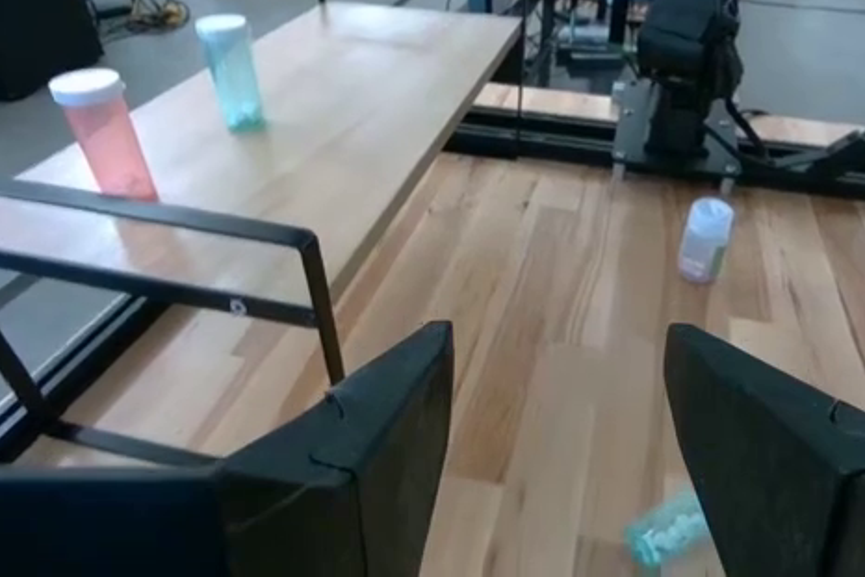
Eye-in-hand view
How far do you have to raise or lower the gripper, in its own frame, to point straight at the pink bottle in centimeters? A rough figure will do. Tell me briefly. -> 3 centimeters up.
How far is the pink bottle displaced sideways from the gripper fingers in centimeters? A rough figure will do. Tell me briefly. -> Something like 19 centimeters left.
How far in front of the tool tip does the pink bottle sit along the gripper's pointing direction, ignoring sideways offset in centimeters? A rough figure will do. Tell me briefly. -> About 16 centimeters, forward only.
